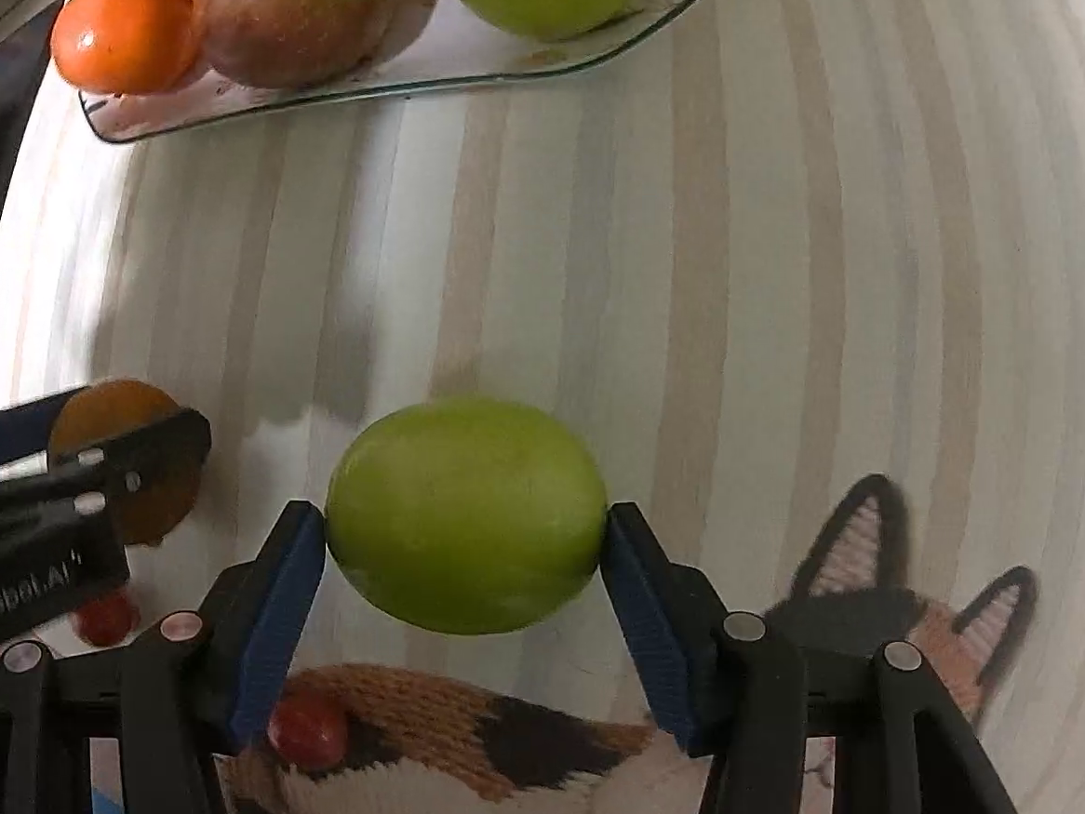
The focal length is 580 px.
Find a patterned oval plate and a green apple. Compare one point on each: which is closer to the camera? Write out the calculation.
Patterned oval plate: pixel (435, 46), depth ≈ 16.3 cm
Green apple: pixel (465, 513), depth ≈ 10.0 cm
Comparison: 10.0 < 16.3
Closer to the camera: green apple
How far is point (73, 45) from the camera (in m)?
0.153
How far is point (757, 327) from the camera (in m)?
0.137
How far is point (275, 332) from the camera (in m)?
0.184
